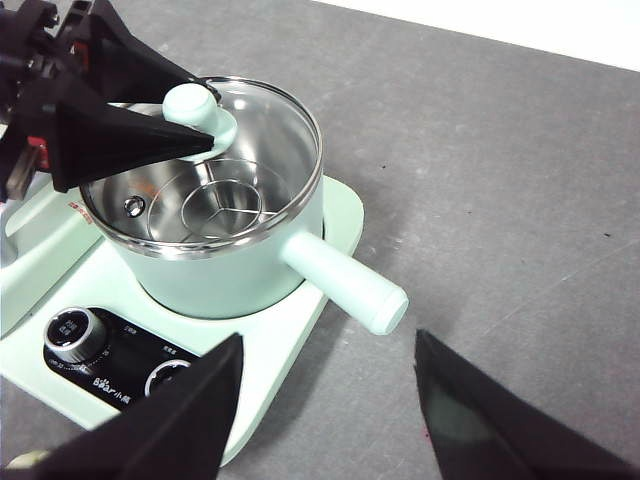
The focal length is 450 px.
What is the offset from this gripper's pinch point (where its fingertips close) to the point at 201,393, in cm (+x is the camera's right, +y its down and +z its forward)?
(-2.6, 0.1, -3.3)

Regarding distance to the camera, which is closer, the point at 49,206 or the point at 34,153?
the point at 34,153

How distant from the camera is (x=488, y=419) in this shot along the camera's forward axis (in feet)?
0.254

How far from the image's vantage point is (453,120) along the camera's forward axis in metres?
0.536

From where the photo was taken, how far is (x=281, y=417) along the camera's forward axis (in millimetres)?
339

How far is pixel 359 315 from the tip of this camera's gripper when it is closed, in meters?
0.145

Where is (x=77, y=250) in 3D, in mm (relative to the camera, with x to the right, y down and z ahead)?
(-193, 9, 349)

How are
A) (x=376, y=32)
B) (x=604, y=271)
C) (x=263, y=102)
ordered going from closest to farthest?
(x=263, y=102)
(x=604, y=271)
(x=376, y=32)

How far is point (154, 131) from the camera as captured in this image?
9.48 inches

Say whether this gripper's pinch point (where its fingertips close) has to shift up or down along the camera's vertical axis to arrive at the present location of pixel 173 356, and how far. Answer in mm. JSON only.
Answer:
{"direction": "down", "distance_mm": 51}

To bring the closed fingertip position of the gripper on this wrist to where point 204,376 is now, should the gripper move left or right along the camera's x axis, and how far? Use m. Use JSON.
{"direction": "left", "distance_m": 0.027}

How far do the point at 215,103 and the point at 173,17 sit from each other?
50.3 cm

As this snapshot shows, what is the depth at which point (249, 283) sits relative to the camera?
0.296 m

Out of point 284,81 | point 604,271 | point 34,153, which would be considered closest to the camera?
point 34,153

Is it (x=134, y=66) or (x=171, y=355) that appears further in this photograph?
(x=171, y=355)

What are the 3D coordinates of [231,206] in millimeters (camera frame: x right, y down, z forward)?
(-74, -25, 347)

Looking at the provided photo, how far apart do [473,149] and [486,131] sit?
3.6 cm

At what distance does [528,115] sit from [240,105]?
1.204 ft

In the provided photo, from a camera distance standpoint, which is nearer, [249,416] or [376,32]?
[249,416]

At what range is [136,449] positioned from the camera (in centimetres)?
7.0

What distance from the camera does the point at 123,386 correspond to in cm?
29.6

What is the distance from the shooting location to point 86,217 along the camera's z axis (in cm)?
34.8

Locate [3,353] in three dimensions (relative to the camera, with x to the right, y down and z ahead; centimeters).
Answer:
(-22.4, 8.0, 31.1)

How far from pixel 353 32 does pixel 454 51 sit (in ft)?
0.477

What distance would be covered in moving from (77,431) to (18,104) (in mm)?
243

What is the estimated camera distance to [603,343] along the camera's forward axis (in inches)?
14.55

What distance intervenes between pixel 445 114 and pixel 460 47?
147 mm
